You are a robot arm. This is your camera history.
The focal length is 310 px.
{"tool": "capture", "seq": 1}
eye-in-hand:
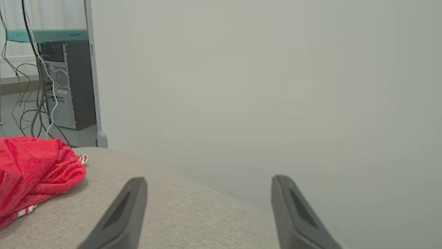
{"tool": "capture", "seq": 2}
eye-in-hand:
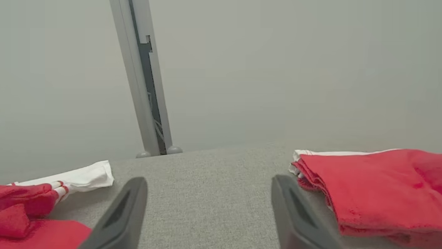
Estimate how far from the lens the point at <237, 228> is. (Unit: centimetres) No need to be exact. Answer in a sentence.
The depth is 28 centimeters.
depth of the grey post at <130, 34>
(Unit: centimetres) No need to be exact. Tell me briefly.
Roughly 64 centimeters from the viewpoint.
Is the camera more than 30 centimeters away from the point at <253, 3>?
yep
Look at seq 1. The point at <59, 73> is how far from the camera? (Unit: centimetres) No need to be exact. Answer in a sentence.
I'd say 142 centimeters.
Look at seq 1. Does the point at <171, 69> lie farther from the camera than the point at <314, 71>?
yep
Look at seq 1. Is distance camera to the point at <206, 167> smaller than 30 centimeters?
nope
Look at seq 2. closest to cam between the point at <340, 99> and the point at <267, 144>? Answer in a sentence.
It's the point at <267, 144>.
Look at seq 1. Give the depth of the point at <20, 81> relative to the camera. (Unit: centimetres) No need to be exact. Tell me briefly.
195 centimeters or so.
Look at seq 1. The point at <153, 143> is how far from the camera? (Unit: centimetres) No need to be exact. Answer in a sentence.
The point at <153, 143> sits about 84 centimeters away.
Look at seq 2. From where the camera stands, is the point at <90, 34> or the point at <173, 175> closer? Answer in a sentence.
The point at <173, 175> is closest.
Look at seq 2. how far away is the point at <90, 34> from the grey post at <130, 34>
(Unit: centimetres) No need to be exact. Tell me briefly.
About 8 centimeters.
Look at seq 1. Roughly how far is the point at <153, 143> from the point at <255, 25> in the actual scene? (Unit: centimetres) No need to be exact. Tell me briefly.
Looks like 42 centimeters.
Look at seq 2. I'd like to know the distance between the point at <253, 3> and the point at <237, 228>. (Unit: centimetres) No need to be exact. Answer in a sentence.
That's roughly 49 centimeters.
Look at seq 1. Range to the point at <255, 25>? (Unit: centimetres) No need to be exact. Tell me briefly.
Maybe 61 centimeters.
